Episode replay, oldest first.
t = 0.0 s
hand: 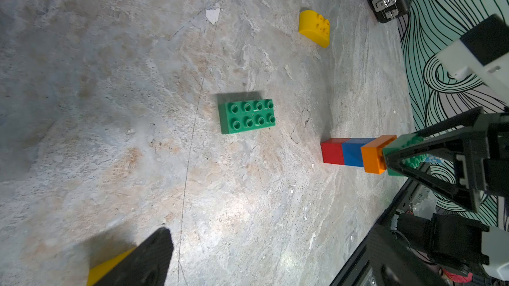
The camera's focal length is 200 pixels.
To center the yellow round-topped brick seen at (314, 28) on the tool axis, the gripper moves 70 millimeters to the right and 67 millimeters up.
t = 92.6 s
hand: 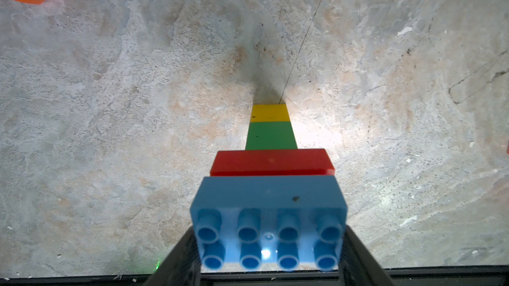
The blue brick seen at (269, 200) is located 23 millimeters from the end effector's fingertips.
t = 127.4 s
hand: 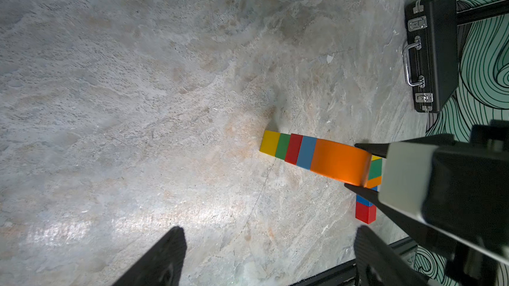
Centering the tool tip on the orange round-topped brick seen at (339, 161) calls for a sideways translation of 66 millimeters to the right.
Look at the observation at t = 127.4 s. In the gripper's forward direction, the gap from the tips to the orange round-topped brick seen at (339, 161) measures 88 millimeters.
